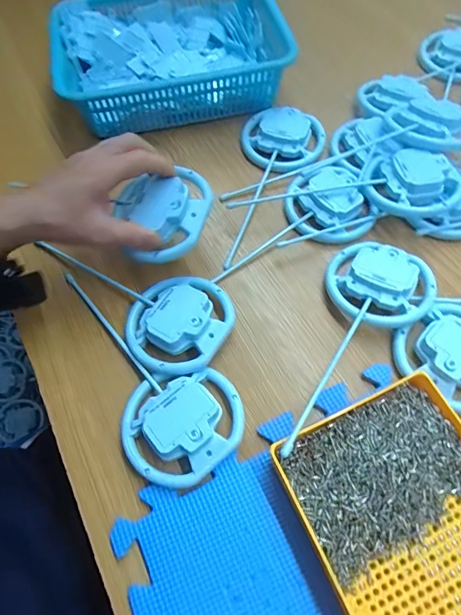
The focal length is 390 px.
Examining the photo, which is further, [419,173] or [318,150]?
[318,150]

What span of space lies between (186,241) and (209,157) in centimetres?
28.3

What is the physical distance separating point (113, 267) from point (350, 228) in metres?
0.31

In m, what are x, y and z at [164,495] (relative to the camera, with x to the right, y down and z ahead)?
(-0.053, 0.153, 0.319)

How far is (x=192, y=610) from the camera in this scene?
287 mm

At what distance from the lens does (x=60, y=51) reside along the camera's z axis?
19.15 inches

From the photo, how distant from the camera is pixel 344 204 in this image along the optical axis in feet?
1.42

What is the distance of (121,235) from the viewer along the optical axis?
34.8 cm

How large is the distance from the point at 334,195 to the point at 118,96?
27.3cm

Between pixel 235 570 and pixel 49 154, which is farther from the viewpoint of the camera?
pixel 49 154

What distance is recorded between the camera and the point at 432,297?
15.17 inches

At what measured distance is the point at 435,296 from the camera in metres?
0.39

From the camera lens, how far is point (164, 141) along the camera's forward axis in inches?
21.32

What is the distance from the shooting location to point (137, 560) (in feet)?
1.00

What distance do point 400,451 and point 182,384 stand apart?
7.19 inches

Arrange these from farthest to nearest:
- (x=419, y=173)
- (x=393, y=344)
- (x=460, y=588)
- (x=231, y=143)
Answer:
(x=231, y=143)
(x=419, y=173)
(x=393, y=344)
(x=460, y=588)

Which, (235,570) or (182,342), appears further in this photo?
(182,342)

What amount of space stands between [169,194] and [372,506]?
30.7cm

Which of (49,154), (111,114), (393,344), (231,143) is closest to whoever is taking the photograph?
(393,344)

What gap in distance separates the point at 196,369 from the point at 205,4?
54.1 centimetres

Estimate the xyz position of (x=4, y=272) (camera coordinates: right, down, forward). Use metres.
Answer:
(-0.197, -0.031, 0.342)

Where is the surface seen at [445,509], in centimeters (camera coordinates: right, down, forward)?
(16.5, 15.5, 30.1)

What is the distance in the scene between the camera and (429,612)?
273 millimetres
